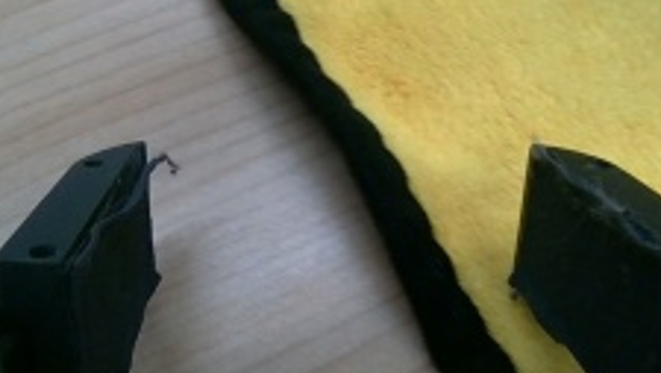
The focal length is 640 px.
In camera coordinates, the yellow cloth near <591, 4> has a depth of fourteen centimetres.
The estimated depth of the spot at <492, 136> from the camera is thirteen centimetres.
Between the spot at <633, 66> and the spot at <57, 242>, the one closer to the camera is the spot at <57, 242>.
The real-world distance between the yellow cloth near <591, 4> and the spot at <57, 242> is approximately twelve centimetres.
The camera is separated from the spot at <556, 233> by nine centimetres.
The segment joining the spot at <218, 283> and the spot at <392, 121> has a length of five centimetres.
Of the pair the spot at <262, 54> and the spot at <218, 283>, the one farther out is the spot at <262, 54>.
From the look of it, the spot at <392, 121> is thirteen centimetres from the camera.
